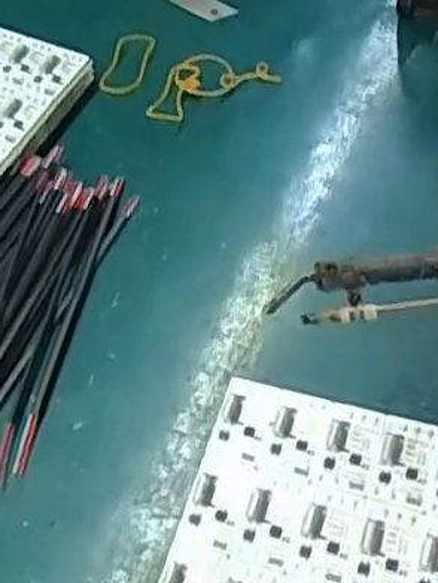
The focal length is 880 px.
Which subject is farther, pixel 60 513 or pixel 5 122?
pixel 5 122

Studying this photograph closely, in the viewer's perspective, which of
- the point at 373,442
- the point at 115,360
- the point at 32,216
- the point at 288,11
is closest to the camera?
the point at 373,442

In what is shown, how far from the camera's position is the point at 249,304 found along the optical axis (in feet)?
1.495

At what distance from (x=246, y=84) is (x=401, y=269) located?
21.7 cm

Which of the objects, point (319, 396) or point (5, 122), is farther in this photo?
point (5, 122)

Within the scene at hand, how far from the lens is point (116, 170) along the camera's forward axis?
50.9cm

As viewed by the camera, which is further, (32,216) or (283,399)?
(32,216)

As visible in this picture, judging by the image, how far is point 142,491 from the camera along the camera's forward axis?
0.417 meters

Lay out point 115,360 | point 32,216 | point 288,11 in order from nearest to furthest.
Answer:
point 115,360 < point 32,216 < point 288,11

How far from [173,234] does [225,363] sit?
8.6 centimetres

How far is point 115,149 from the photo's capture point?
1.697ft

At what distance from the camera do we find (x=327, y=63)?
52.7cm

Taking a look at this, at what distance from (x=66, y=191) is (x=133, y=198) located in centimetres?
3.8

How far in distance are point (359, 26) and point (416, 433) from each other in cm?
26.9

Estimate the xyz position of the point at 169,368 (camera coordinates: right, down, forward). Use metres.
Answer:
(-0.025, 0.038, 0.447)

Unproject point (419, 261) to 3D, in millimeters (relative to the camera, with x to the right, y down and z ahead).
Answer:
(83, -13, 360)

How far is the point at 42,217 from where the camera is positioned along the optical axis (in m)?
0.498

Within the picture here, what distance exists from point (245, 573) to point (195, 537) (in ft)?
0.088

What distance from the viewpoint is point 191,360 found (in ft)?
1.470

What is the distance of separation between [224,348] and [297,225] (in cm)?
8.2

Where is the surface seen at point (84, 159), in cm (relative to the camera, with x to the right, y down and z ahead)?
(-7.9, -7.7, 51.1)

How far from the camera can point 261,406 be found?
0.424 m

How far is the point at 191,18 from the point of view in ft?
1.878
